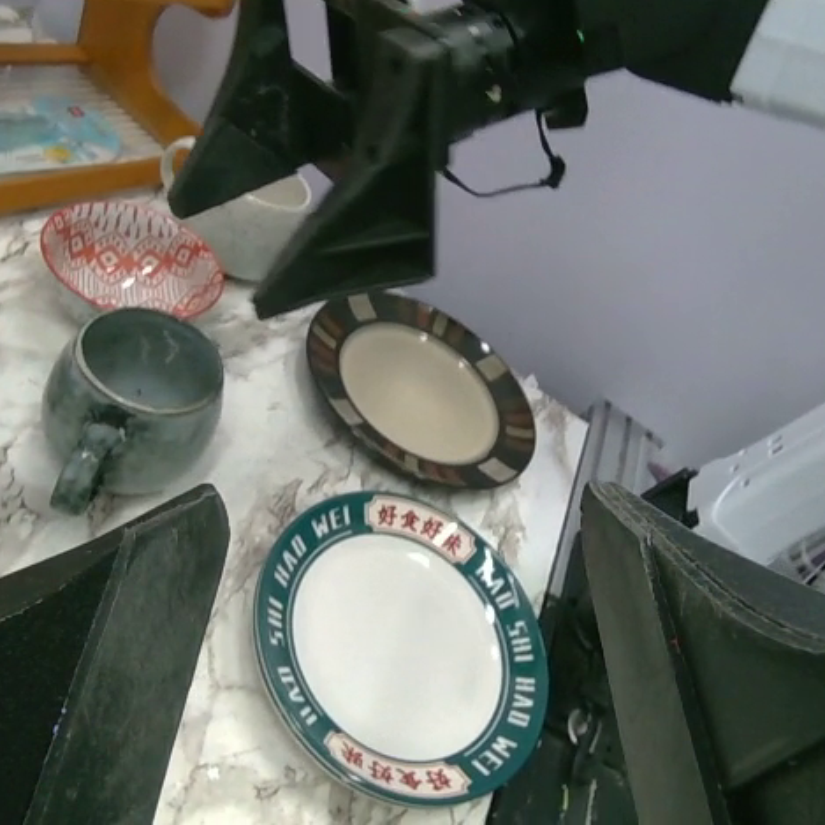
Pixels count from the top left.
(1) To move the mug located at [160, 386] toward the middle of the image, do I slide it left or right?
Solution: right
(2) Would the centre of the photo get closer to the mug if the mug were nudged slightly leftward?
Solution: no
